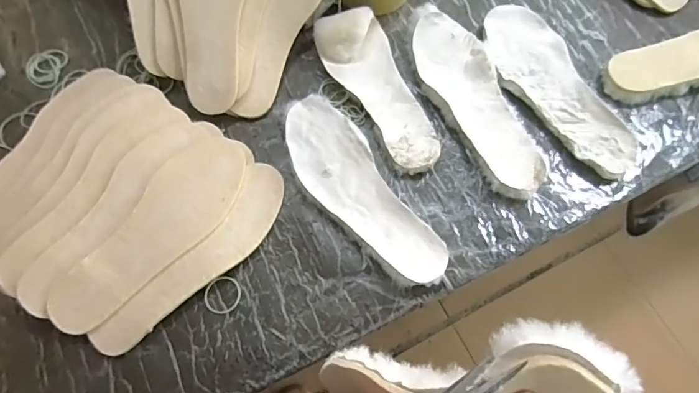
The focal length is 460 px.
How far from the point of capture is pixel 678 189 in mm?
862

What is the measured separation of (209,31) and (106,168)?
0.697 feet

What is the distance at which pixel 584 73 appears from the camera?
0.622m

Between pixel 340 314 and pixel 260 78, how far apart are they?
32.0 centimetres

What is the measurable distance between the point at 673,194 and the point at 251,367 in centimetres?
83.4

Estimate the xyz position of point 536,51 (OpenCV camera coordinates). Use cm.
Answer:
(24.8, -19.1, 61.3)

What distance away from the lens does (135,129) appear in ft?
1.848

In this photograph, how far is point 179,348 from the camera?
0.510 metres

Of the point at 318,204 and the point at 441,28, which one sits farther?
the point at 441,28

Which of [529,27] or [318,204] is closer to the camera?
[318,204]

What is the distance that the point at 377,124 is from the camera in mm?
585

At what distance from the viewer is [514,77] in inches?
23.90

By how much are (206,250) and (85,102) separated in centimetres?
25.3

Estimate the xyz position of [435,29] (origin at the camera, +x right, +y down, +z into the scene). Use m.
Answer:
(0.116, -0.226, 0.629)

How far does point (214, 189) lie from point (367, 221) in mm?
187

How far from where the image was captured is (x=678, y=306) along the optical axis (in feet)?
4.085

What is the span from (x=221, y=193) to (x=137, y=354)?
0.651ft

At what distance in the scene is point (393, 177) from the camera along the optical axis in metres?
0.578

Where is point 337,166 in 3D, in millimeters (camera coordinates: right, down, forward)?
(-15, -36, 570)

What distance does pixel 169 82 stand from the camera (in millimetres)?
644
